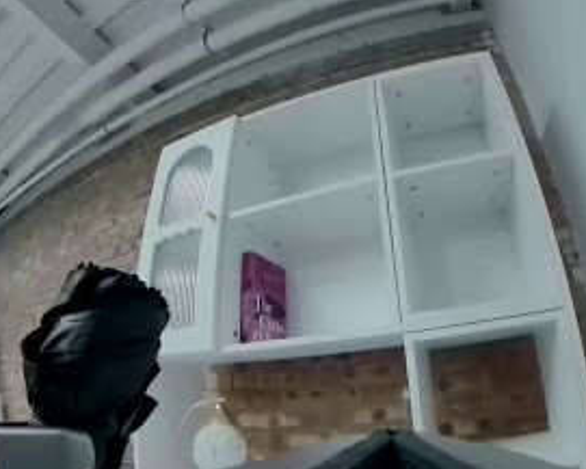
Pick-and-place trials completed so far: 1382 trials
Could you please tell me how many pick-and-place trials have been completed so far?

So far, 1382 trials have been completed.

what depth is pixel column 578, row 370 at
Give it in inches.

The camera is separated from pixel column 578, row 370 by 14.5 in.

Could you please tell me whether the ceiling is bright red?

No, it isn't red.

What's the z-distance of pixel column 576, row 275 from the camera (inches)?

In camera coordinates, pixel column 576, row 275 has a depth of 26.3 in.

16 in: is the pink book at column 264, row 297 farther than that from the camera? True or false?

true

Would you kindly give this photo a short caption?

White cabinet against a brick wall

For my depth test, please say which of pixel column 465, row 400 and pixel column 180, row 124 is the farther object.

Comparing pixel column 180, row 124 and pixel column 465, row 400, the more distant object is pixel column 180, row 124.

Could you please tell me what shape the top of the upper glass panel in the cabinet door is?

The top of the upper glass panel is a rounded arch.

